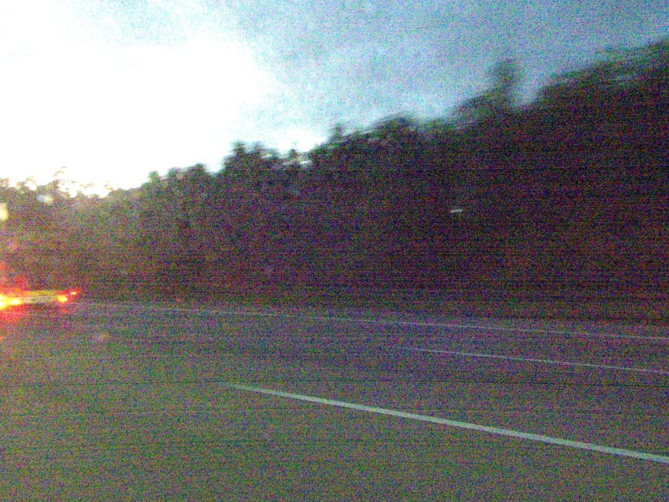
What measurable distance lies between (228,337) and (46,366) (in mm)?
3793

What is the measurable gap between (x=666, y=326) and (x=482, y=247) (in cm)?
1856

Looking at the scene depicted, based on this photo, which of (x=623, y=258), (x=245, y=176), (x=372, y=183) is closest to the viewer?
(x=623, y=258)

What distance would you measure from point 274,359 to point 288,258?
37.2 metres

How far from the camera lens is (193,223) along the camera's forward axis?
58046 mm

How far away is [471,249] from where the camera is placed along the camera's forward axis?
2892cm

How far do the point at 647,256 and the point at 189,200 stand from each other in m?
49.2

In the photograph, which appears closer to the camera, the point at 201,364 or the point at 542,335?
the point at 201,364

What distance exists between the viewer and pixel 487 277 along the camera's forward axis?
27583 millimetres

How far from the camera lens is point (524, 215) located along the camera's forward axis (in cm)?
3046

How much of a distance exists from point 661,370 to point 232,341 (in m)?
7.65

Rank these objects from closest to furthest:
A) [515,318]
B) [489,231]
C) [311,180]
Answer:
1. [515,318]
2. [489,231]
3. [311,180]

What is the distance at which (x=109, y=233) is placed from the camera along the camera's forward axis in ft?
187

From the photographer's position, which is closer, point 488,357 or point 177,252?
point 488,357

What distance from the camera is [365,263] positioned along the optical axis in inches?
1370

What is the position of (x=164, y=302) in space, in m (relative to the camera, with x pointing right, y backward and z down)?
(-8.19, -22.42, 2.36)

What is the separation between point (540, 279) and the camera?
24.6 m

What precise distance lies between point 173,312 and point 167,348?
832 centimetres

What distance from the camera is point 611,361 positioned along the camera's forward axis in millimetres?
7695

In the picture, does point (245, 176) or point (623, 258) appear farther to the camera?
point (245, 176)

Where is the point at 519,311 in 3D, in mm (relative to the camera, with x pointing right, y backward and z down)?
(6577, -16577, 2052)

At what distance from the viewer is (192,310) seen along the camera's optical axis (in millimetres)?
17875

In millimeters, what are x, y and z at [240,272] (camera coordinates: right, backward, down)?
(-10237, -50884, 2320)
